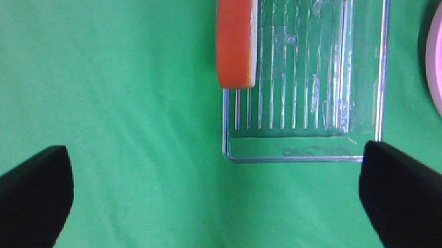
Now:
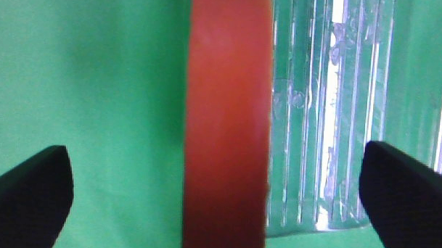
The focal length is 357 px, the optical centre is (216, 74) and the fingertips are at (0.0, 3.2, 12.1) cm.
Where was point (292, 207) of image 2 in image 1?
[288, 117]
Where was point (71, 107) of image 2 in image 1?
[145, 38]
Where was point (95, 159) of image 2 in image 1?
[159, 74]
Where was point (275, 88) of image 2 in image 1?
[275, 31]
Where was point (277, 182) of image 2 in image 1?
[278, 98]
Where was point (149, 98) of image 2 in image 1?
[194, 35]
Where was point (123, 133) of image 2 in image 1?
[177, 57]
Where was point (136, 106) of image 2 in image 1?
[185, 39]
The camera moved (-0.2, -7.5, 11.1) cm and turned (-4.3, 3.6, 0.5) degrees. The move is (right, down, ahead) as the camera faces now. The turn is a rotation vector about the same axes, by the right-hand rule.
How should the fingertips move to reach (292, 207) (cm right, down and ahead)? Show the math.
Same point in image 1: (288, 117)
Lens distortion: small
Without the rotation = (288, 117) rotated by (4.3, -3.6, -0.5) degrees = (265, 89)
Parallax in y = 89 - 207 = -118 px
Pixels from centre = 89 - 74 = 15 px
Depth = (focal length * move down - pixels from centre * move ahead) / parallax = (357 * (-7.5) - 15 * 11.1) / (-118) = (-2677.5 - 166.5) / (-118) = -2844 / (-118) = 24.1 cm
Right of the camera = (x - centre x) * depth / focal length = (292 - 216) * 24.1 / 357 = 5.1 cm
Down from the camera = (y - centre y) * depth / focal length = (207 - 74) * 24.1 / 357 = 9.0 cm
Offset = (right, down, depth) - fingertips = (5.1, 9.0, 24.1) - (0.0, 3.2, 12.1) = (5.1, 5.8, 12.0) cm
Between the fingers? no
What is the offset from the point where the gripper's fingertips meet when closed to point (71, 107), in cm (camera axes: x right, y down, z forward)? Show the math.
Same point in image 1: (145, 38)
Lens distortion: small
Without the rotation = (145, 38) rotated by (4.3, -3.6, -0.5) degrees = (120, 11)
Parallax in y = 11 - 107 = -96 px
Pixels from centre = 11 - 74 = -63 px
Depth = (focal length * move down - pixels from centre * move ahead) / parallax = (357 * (-7.5) - (-63) * 11.1) / (-96) = (-2677.5 - (-699.3)) / (-96) = -1978.2 / (-96) = 20.6 cm
Right of the camera = (x - centre x) * depth / focal length = (71 - 216) * 20.6 / 357 = -8.4 cm
Down from the camera = (y - centre y) * depth / focal length = (107 - 74) * 20.6 / 357 = 1.9 cm
Offset = (right, down, depth) - fingertips = (-8.4, 1.9, 20.6) - (0.0, 3.2, 12.1) = (-8.4, -1.3, 8.5) cm
Between the fingers? no
